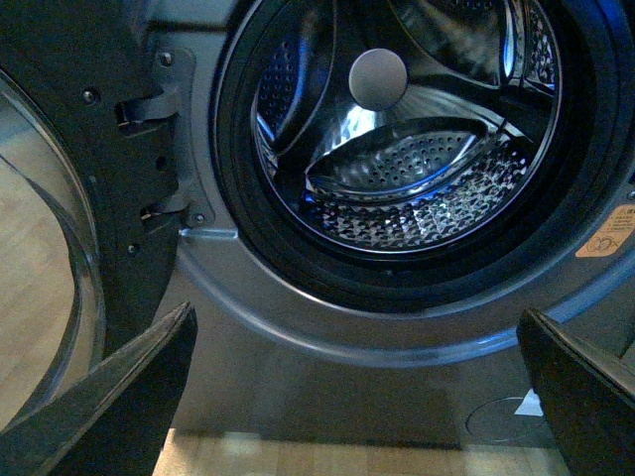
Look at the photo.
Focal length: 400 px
Q: Camera distance of the spot at 147,355, in centimeters? Answer in JSON.
A: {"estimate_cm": 7.5}
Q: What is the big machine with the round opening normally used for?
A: Washing clothes
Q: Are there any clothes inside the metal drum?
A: No, the drum looks empty.
Q: Distance from the spot at 76,122 to the spot at 162,68, in centimeters? Answer in JSON.
A: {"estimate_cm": 9.5}
Q: Is it more than 23 cm from the camera to the washing machine @ 299,338? Answer in JSON.
A: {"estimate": true}
Q: Which one's nearer, the spot at 180,379 or the spot at 162,68? Answer in JSON.
A: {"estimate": "spot at 180,379"}
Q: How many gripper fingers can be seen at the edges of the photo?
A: There are two gripper fingers.
